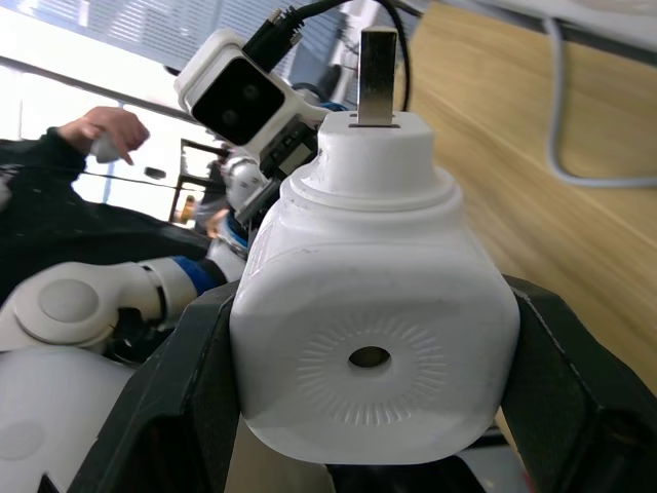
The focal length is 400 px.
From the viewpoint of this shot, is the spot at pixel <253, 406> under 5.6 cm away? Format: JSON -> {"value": false}
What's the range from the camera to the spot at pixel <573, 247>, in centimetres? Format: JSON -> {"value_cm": 31.3}
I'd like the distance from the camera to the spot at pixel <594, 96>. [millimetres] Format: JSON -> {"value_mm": 325}
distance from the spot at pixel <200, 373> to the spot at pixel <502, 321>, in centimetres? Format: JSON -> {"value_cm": 5.4}
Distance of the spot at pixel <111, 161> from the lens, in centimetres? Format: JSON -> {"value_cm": 87.2}
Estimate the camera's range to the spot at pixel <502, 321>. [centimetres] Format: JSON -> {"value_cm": 7.4}
